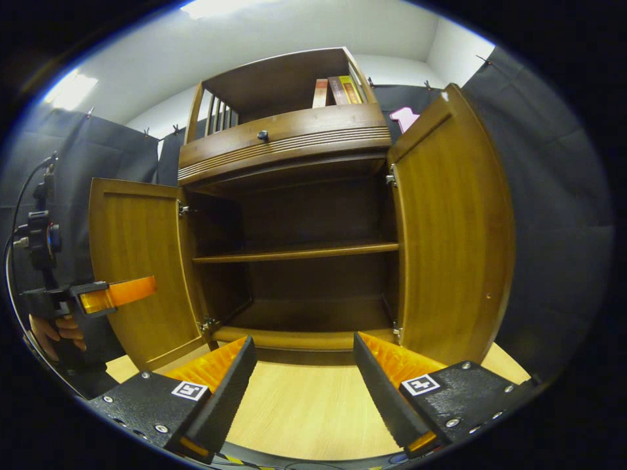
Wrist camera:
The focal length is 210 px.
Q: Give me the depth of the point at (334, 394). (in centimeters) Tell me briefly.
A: Depth: 37.9 centimeters.
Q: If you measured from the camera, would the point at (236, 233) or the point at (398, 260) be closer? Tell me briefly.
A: That would be the point at (398, 260).
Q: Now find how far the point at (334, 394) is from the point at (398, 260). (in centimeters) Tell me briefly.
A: It's about 42.4 centimeters.
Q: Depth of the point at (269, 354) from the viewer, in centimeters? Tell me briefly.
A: I'd say 60.4 centimeters.
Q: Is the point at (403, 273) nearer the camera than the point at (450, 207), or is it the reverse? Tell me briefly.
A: The point at (450, 207) is closest.
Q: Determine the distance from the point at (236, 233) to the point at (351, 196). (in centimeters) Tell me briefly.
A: Around 51.0 centimeters.
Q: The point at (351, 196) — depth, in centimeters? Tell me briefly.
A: I'd say 82.8 centimeters.
